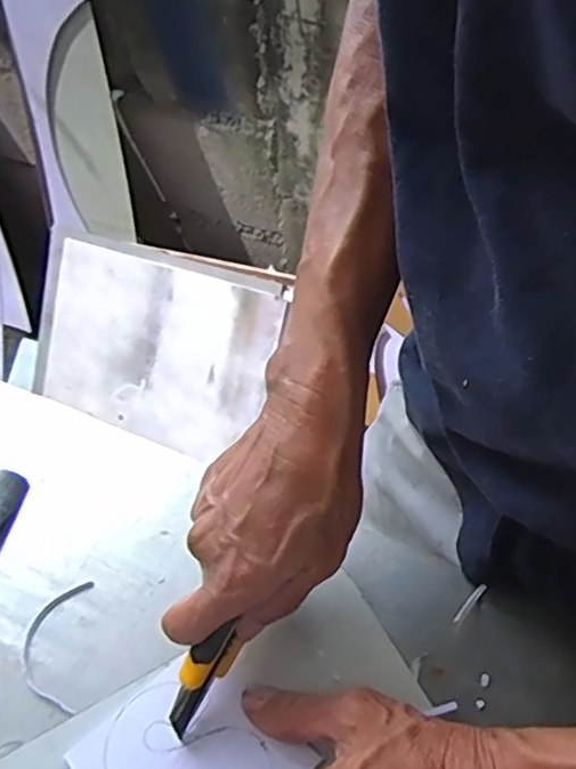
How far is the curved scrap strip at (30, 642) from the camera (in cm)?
37.7
